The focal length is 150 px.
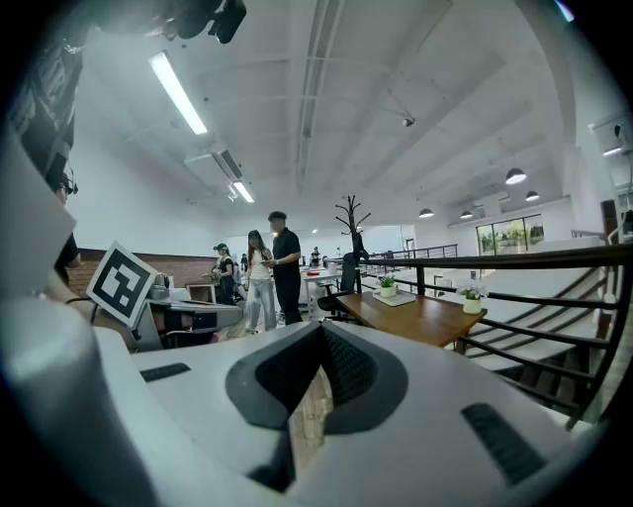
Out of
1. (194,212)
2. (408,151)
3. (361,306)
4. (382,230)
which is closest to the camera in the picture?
(361,306)

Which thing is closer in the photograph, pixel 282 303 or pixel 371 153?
pixel 282 303

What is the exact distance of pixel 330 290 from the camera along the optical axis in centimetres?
249.1

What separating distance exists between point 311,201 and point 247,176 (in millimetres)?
2208

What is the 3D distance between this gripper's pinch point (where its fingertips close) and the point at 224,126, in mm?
3224

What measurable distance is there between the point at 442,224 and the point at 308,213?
5.373 m

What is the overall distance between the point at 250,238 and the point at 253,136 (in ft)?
6.497

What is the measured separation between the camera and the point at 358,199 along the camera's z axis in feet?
16.355

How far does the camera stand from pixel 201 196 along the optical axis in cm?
343.5

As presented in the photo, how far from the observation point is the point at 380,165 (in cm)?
381.0

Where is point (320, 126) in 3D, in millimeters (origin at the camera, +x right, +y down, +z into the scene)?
(22, -2358, 2377)

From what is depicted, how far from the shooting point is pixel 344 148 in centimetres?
308.0

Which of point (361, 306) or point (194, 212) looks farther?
point (194, 212)

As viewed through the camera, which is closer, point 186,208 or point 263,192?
point 186,208

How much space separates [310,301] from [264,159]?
129.39 inches

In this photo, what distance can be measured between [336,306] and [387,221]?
4177 millimetres

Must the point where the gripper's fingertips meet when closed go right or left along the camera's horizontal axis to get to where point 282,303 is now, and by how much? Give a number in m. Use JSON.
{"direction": "left", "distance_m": 0.484}

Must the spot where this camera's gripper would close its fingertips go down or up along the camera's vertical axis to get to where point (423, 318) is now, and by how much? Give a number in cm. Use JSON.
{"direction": "down", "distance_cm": 32.6}

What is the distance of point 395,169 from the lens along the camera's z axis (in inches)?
153.09

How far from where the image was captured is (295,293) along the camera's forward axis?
187.9 centimetres

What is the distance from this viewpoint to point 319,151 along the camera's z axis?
3116mm

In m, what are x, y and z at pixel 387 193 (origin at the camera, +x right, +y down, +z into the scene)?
(2.446, -2.028, 4.957)

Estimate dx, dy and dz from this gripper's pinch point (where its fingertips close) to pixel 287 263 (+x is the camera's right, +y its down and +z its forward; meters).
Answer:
(-0.404, 0.130, 1.748)

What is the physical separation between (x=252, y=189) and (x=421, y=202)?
6.151m

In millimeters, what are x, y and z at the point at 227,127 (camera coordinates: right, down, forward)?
(-1587, -2113, 1899)

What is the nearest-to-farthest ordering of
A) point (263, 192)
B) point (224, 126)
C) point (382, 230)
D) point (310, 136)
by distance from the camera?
point (224, 126) < point (310, 136) < point (263, 192) < point (382, 230)

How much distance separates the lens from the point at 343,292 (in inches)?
78.15
